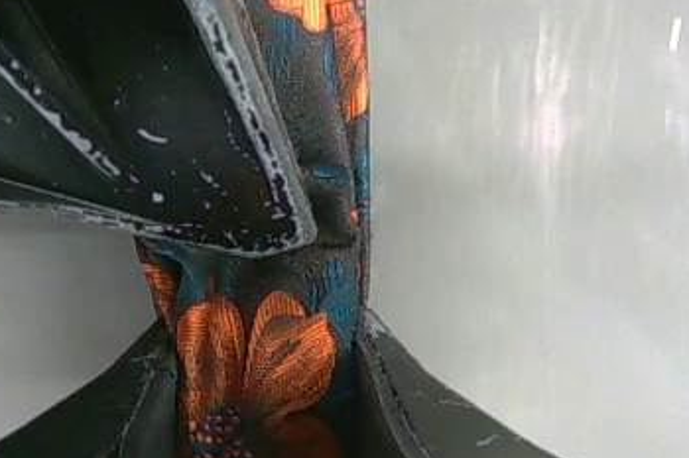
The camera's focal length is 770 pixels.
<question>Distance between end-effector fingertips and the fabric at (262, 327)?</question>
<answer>2.8 centimeters</answer>
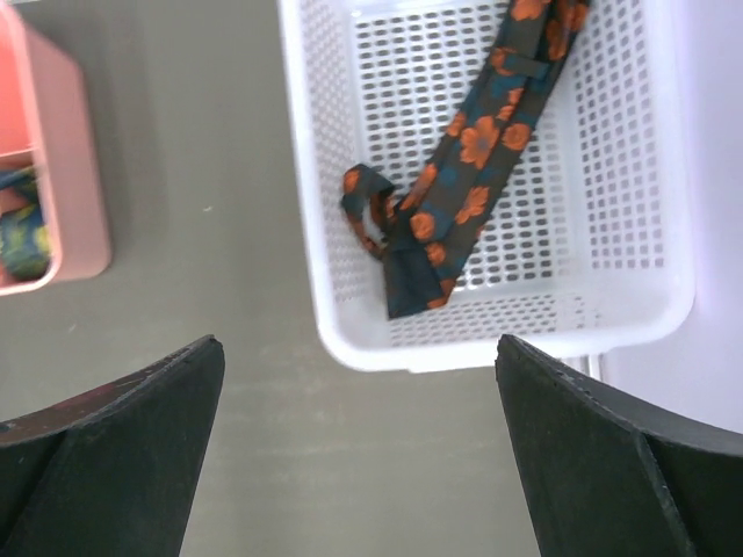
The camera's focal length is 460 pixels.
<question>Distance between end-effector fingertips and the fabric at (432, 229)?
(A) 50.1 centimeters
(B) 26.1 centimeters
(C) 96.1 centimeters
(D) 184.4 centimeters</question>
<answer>(B) 26.1 centimeters</answer>
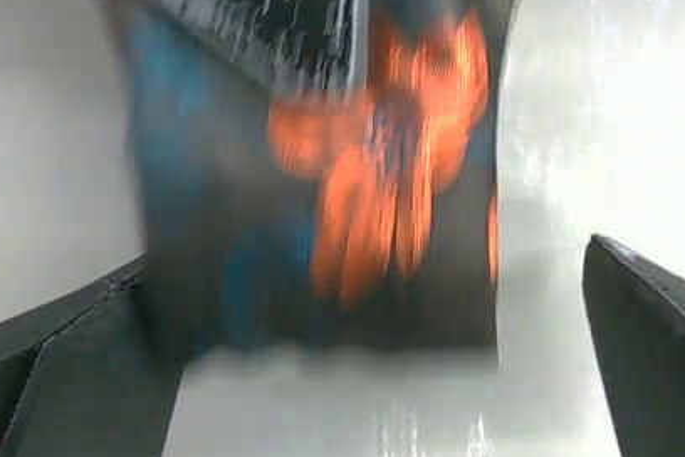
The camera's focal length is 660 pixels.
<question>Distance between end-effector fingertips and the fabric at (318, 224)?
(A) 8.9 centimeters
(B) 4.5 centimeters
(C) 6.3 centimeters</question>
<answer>(B) 4.5 centimeters</answer>
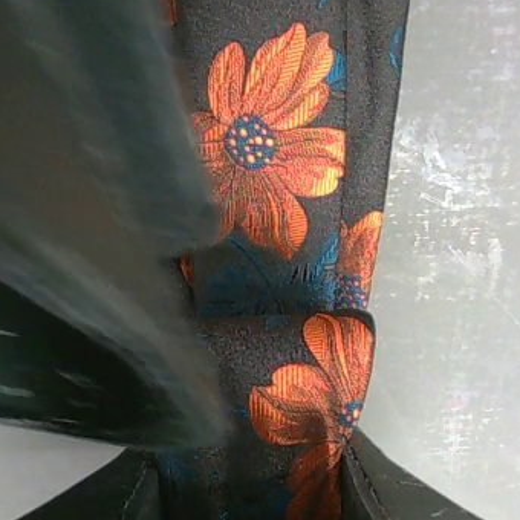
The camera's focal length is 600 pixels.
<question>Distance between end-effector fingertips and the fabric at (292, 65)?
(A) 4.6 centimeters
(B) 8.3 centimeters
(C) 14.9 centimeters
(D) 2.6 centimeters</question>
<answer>(B) 8.3 centimeters</answer>
